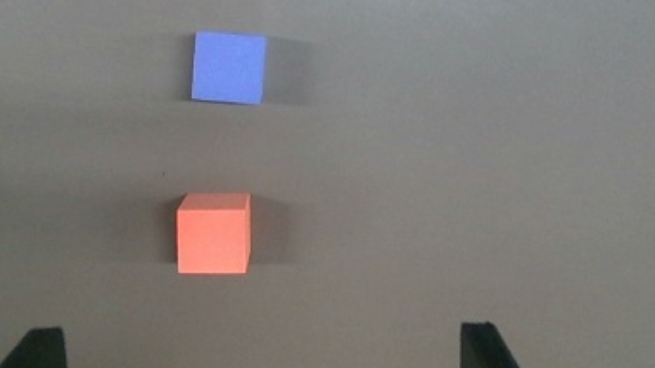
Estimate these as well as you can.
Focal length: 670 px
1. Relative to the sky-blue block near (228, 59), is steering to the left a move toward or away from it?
Toward
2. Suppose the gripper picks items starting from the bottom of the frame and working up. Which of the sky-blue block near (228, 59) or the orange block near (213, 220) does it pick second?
The sky-blue block
